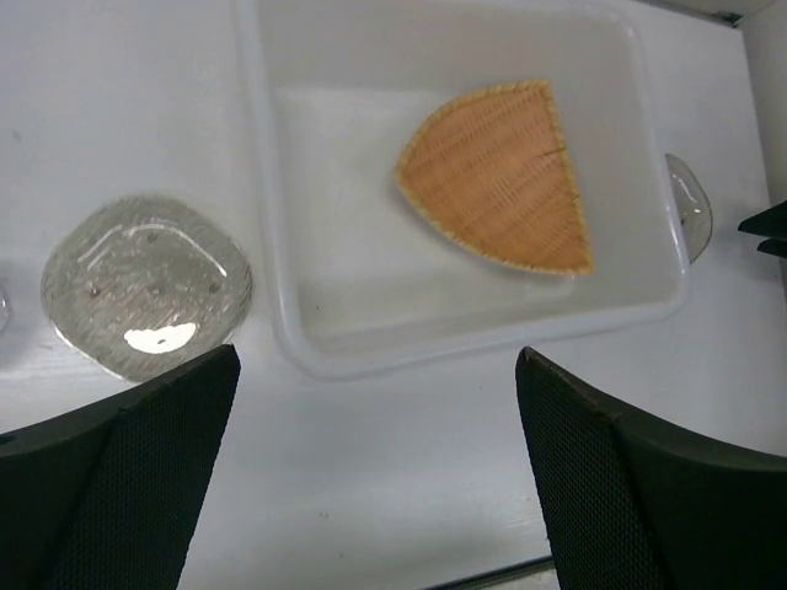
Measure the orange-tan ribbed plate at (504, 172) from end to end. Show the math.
True span ≈ 18.4 cm
Endpoints: (463, 96), (509, 265)
Apparent span = √((509 - 463)² + (265 - 96)²) = 175 px
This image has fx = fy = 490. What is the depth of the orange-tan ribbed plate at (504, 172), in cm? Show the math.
Depth = focal length × true span / apparent span = 490 × 18.4 / 175 = 51.5 cm
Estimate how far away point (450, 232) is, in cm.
46.6
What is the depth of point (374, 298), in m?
0.469
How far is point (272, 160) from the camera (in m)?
0.333
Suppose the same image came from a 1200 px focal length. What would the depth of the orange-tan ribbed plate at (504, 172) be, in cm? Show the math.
Depth = focal length × true span / apparent span = 1200 × 18.4 / 175 = 126.2 cm
